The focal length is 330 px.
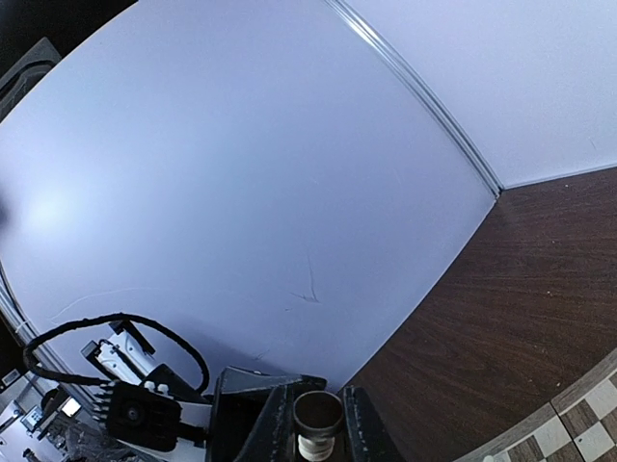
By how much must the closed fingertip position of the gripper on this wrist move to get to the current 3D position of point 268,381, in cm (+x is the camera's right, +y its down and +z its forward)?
(-2.6, 3.1, 7.5)

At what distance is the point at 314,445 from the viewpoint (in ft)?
0.301

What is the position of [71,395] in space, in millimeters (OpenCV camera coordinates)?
(-489, 338, 477)

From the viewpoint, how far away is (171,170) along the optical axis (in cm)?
58.5

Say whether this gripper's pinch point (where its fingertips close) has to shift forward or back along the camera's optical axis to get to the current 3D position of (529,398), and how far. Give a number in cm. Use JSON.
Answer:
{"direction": "forward", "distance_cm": 18.0}

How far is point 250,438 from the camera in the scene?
2.55 inches

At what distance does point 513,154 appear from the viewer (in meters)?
0.642

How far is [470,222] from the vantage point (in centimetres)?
74.5

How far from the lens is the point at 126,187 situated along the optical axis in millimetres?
560

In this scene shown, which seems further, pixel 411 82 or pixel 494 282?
pixel 411 82

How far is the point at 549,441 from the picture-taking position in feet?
0.640

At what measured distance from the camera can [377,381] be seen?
20.25 inches

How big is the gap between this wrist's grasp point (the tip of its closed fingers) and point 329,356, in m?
0.585

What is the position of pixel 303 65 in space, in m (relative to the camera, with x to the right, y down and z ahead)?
(-0.022, -0.360, 0.665)

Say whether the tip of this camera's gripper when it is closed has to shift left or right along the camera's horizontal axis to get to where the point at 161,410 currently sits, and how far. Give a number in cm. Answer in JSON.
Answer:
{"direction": "left", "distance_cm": 9.5}

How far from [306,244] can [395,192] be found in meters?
0.231

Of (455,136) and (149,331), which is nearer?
(149,331)

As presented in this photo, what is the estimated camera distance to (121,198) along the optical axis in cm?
55.7

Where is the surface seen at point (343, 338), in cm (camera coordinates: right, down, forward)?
(6.3, 22.7, 64.7)

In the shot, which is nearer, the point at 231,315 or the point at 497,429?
the point at 497,429

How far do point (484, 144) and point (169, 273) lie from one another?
0.752 m

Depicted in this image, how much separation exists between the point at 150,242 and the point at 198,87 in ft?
1.074

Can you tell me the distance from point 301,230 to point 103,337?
1.487 feet

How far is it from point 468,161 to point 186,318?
2.436 feet

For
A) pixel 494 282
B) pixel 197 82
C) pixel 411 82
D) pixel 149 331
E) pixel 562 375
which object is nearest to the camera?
pixel 562 375

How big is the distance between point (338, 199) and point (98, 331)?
0.556 meters

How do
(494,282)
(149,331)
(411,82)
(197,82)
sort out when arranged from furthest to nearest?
1. (411,82)
2. (197,82)
3. (149,331)
4. (494,282)
